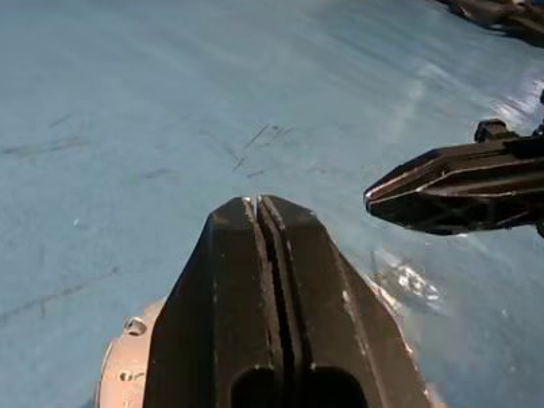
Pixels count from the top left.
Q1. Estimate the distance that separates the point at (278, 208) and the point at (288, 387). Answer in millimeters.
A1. approx. 33 mm

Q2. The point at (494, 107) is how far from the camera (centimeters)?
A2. approx. 56.6 cm

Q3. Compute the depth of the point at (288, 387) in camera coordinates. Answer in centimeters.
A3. approx. 6.6 cm

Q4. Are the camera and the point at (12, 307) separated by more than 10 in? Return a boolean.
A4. false

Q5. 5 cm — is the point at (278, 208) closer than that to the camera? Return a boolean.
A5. false

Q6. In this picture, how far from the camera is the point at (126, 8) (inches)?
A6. approx. 17.3 in

